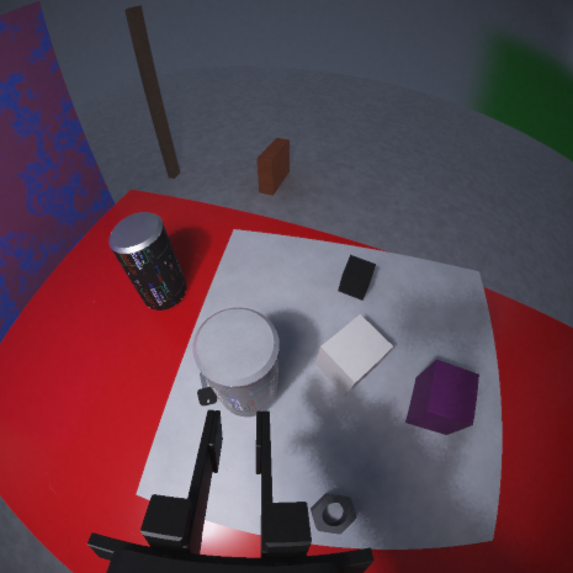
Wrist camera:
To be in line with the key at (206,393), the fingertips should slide 4.8 cm left.
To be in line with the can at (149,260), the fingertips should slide 10.9 cm left.
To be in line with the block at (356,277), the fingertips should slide 13.0 cm right.
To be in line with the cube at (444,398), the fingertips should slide 19.1 cm right.
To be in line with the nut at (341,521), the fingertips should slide 9.2 cm right.
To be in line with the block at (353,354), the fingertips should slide 10.4 cm right.
